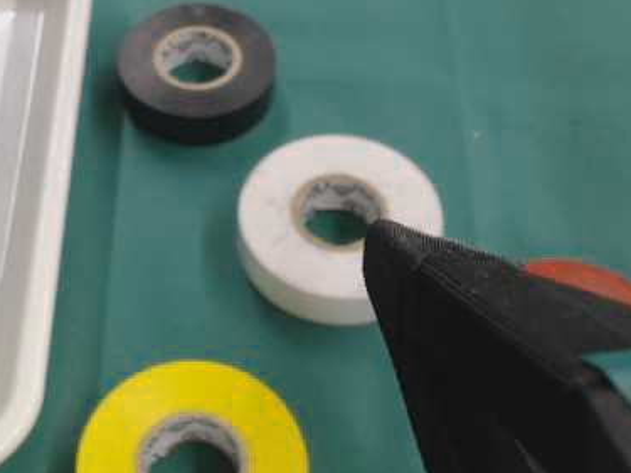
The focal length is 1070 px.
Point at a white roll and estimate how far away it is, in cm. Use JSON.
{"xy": [310, 276], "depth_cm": 38.5}
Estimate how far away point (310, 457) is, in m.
0.36
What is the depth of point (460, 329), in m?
0.12
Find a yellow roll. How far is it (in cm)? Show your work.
Pixel: (175, 403)
Edge pixels: (78, 464), (307, 464)
Span in the image = 307 − 78 = 229 px
True span ≈ 7.3 cm
Distance from the camera = focal length × true span / span in the image = 1070 × 7.3 / 229 = 34.1 cm
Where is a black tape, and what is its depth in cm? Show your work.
Pixel: (214, 110)
Edge pixels: (120, 74), (273, 74)
Span in the image = 273 − 120 = 153 px
True span ≈ 6.4 cm
Distance from the camera = focal length × true span / span in the image = 1070 × 6.4 / 153 = 44.8 cm
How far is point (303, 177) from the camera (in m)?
0.41
